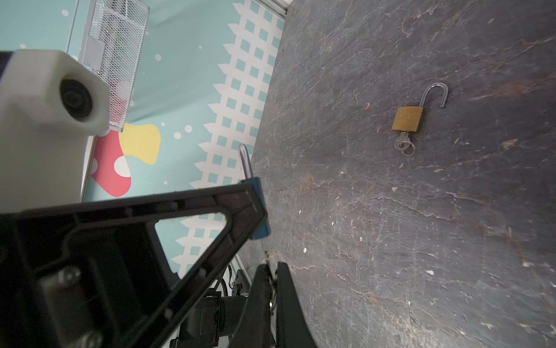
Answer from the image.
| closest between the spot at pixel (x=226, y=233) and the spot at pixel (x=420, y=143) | The spot at pixel (x=226, y=233). |
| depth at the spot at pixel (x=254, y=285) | 3.0 in. |
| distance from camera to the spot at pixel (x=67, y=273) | 2.5 in. |
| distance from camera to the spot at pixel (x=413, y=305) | 6.9 in. |
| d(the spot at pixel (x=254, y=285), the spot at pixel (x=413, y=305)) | 7.2 in. |
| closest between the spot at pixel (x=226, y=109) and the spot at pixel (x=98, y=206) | The spot at pixel (x=98, y=206). |
